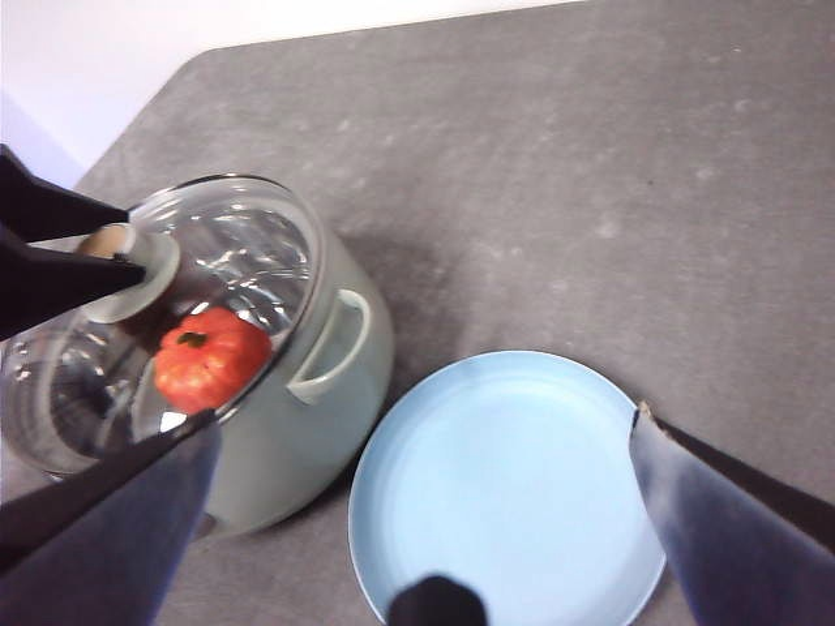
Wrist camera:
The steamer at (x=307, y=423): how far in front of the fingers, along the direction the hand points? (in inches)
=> 7.7 inches
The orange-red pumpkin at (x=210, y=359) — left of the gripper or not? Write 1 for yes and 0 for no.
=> 1
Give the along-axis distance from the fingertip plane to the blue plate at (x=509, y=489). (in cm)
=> 19.9 centimeters
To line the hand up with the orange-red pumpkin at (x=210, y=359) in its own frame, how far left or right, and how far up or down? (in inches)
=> 5.7 inches to the left; 4.0 inches down
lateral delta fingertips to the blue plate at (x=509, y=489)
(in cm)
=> 5.3 centimeters to the right
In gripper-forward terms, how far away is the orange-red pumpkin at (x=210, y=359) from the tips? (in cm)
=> 24.4 centimeters
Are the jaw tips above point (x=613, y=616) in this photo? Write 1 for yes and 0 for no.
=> 1
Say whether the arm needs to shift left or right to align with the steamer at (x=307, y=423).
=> Left
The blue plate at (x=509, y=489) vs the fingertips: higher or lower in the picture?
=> Lower
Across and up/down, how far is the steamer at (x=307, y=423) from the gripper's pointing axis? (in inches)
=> 2.9 inches to the left; 4.8 inches down
